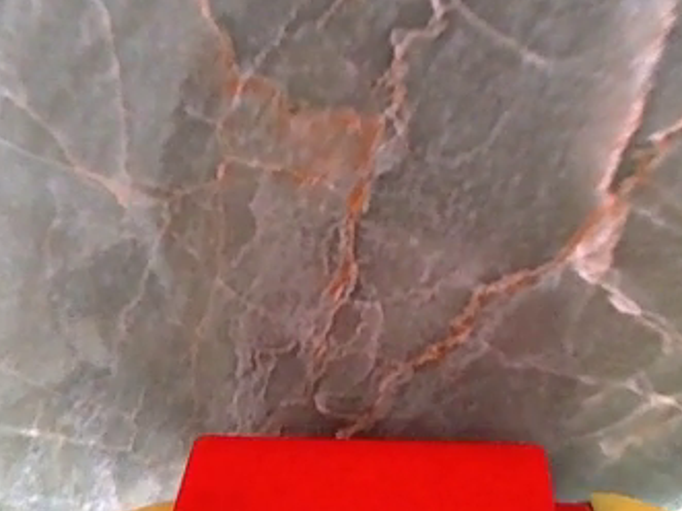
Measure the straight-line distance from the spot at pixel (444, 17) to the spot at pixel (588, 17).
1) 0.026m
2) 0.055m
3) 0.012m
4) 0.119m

3)

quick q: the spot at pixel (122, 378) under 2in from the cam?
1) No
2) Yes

1)

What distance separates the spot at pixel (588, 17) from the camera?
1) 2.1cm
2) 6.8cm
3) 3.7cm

2)

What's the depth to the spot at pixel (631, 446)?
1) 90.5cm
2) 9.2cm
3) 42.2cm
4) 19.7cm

2)

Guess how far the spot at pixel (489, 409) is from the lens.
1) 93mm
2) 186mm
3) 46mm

1)

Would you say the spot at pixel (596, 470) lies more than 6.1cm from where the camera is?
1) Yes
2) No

1)

